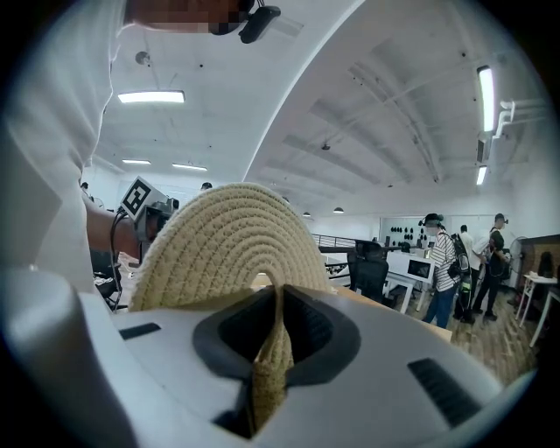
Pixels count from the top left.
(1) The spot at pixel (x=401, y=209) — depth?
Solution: 4688 mm.
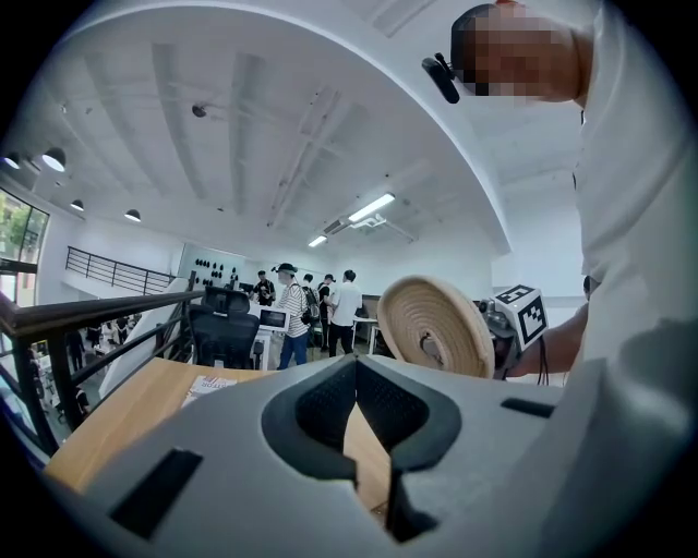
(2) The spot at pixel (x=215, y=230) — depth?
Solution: 4762 mm.
